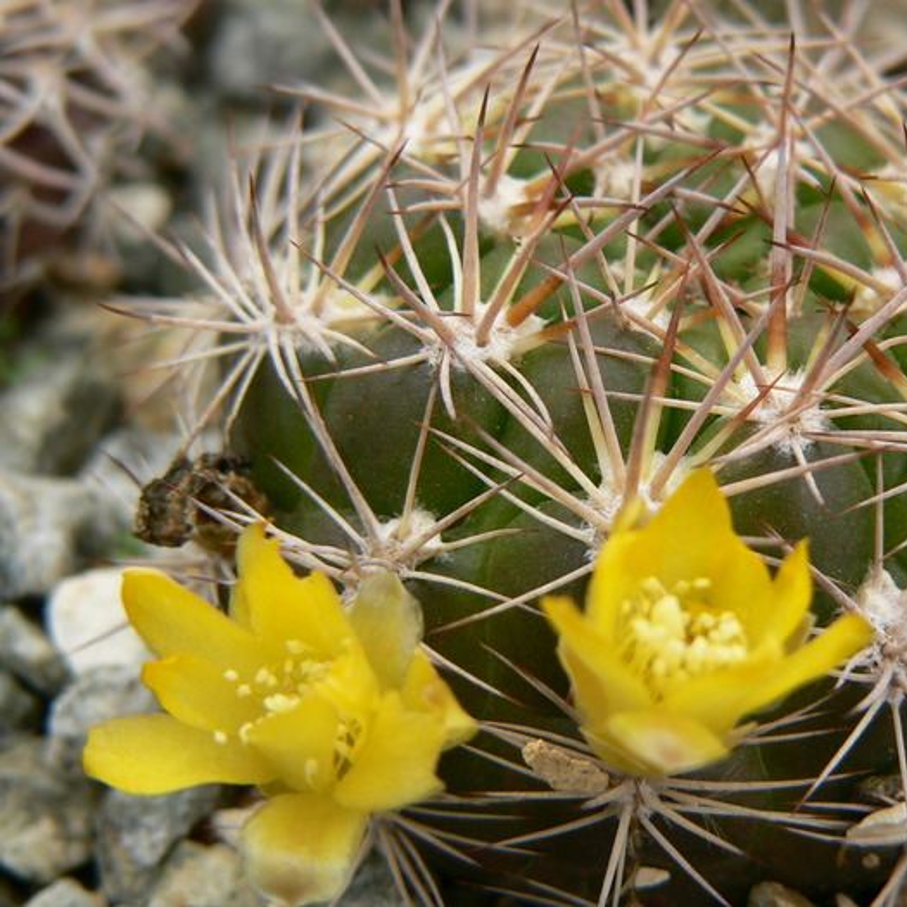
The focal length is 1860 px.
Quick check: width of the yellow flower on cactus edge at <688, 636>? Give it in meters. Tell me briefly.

Probably around 0.016 meters.

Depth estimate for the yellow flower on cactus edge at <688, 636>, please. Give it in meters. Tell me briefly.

I'd estimate 0.109 meters.

